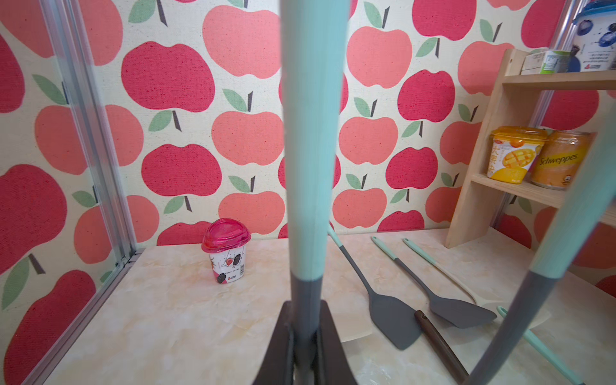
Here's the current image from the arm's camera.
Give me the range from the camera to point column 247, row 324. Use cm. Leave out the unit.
38.9
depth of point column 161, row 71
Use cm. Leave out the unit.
46.4
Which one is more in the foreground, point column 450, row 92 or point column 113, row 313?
point column 113, row 313
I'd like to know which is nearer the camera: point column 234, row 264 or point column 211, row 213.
point column 234, row 264
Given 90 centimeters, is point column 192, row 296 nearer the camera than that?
Yes.
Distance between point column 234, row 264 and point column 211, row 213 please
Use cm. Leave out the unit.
19.2
